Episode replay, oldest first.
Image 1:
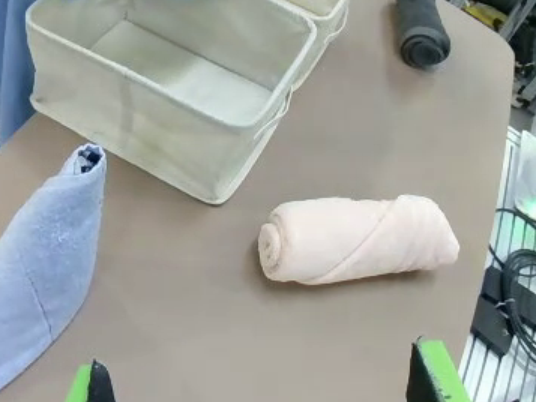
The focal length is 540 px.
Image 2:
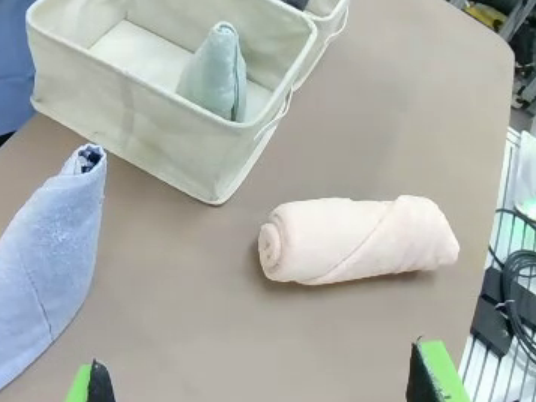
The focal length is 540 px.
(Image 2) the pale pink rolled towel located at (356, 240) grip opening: 9 centimetres
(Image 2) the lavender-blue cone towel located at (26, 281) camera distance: 42 centimetres
